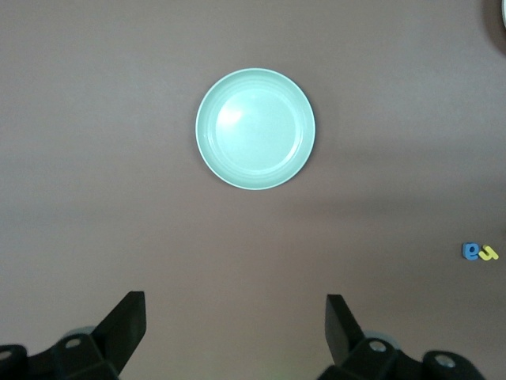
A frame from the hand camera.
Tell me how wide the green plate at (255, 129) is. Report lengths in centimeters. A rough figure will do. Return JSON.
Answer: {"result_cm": 20}
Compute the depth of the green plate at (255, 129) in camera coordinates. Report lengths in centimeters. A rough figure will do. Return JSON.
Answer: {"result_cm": 53}
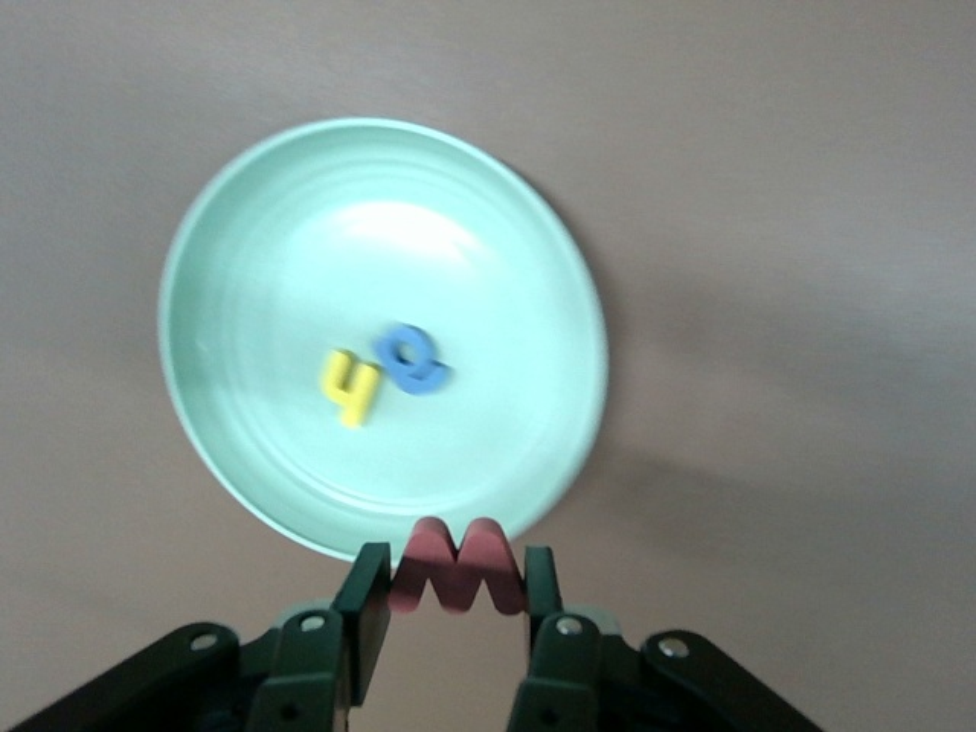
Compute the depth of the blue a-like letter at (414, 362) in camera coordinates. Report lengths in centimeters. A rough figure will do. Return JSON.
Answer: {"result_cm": 27}
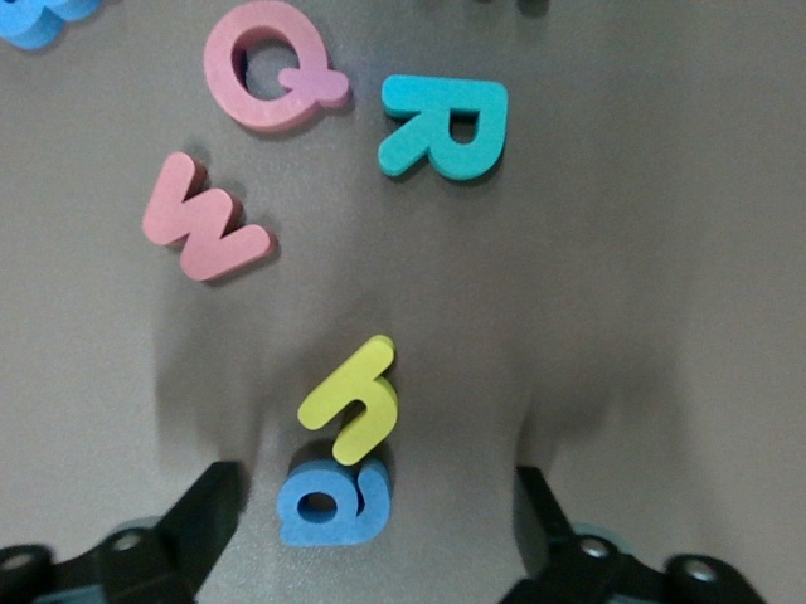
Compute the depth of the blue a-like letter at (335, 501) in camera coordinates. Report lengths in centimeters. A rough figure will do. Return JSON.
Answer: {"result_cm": 15}
